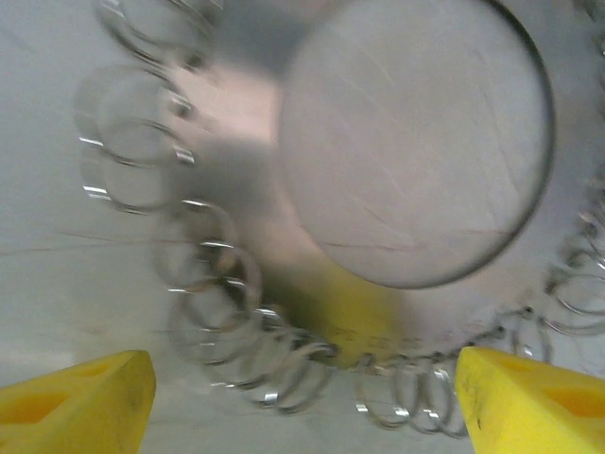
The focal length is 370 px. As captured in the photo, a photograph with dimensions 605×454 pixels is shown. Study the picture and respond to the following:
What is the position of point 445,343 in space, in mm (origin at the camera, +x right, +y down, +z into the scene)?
(48, 37, 120)

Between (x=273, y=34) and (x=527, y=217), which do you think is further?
(x=527, y=217)

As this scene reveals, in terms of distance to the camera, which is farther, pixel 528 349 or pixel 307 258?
pixel 528 349

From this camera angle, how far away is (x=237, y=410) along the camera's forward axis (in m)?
0.108

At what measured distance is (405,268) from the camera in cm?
11.3

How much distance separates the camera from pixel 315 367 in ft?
0.365

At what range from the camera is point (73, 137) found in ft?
0.296

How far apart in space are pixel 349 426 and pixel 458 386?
4.1 centimetres

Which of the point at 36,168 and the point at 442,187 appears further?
the point at 442,187

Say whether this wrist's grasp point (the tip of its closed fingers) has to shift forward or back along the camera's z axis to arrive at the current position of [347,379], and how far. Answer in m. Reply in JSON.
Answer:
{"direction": "forward", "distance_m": 0.021}

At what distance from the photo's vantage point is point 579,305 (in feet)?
0.423

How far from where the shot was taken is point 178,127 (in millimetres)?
95

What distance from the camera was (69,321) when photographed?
95mm

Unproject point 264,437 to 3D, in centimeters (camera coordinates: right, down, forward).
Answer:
(-1.0, 6.3, 11.1)

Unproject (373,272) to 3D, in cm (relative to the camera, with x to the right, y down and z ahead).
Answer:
(2.3, 1.3, 11.1)

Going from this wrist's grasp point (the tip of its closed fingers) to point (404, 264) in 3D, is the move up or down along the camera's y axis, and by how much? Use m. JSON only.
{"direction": "up", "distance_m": 0.024}

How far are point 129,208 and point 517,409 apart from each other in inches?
3.79

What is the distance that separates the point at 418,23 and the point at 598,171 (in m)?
0.080

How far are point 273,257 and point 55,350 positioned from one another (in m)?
0.062

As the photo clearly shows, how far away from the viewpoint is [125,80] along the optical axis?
0.298 ft

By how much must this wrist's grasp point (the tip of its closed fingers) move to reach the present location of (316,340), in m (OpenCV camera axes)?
(0.004, -0.002, 0.017)

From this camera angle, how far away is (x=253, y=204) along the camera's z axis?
0.101 metres

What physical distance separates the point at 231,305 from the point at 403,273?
0.052 meters

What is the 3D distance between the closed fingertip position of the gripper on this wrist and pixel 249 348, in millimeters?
21

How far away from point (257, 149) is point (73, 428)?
72 millimetres
